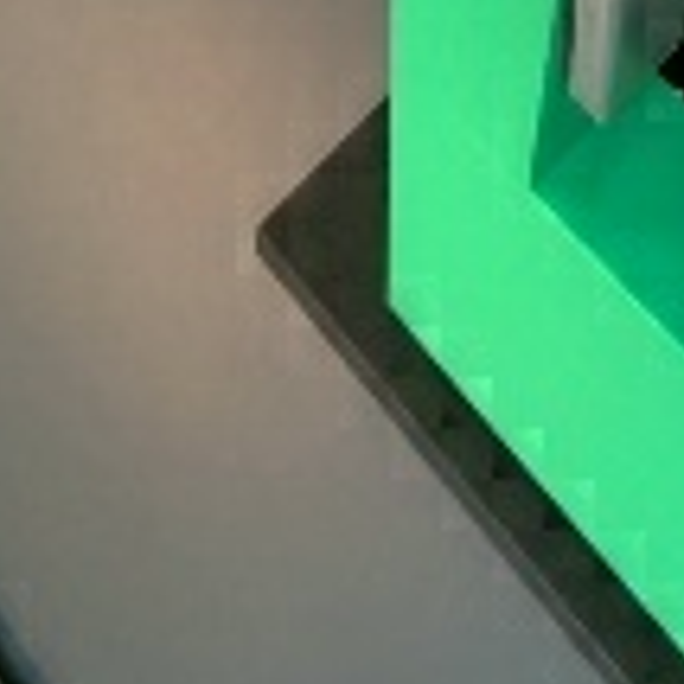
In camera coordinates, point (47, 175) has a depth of 28.4cm.
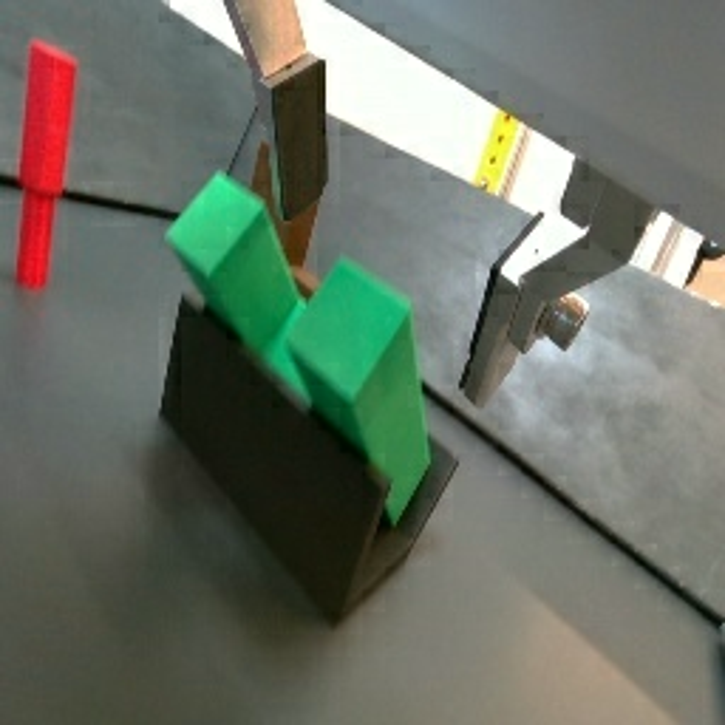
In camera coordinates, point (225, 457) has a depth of 19.3cm.
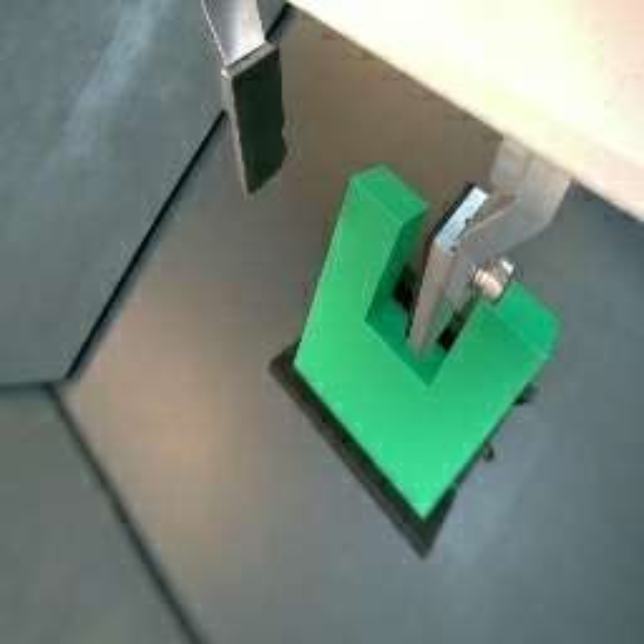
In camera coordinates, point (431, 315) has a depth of 12.6cm.
